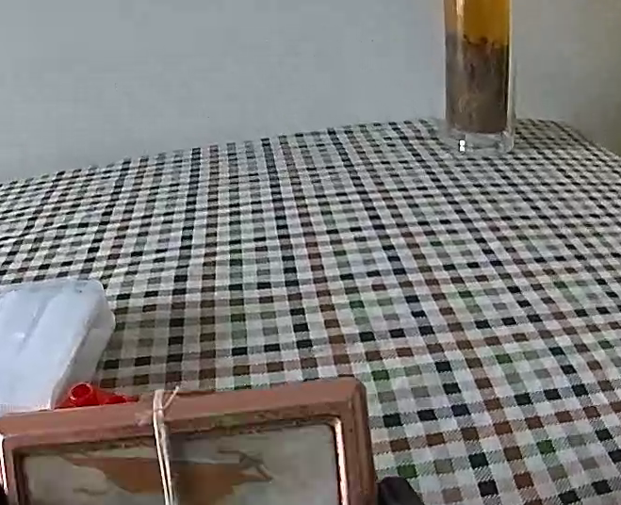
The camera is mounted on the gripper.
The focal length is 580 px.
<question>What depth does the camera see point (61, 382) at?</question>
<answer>19.2 cm.</answer>
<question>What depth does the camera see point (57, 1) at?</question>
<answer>38.3 cm.</answer>
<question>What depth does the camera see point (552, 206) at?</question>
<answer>35.5 cm.</answer>
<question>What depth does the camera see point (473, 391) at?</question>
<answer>21.3 cm.</answer>
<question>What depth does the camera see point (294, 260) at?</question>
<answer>29.9 cm.</answer>
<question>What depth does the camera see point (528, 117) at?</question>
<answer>51.4 cm.</answer>
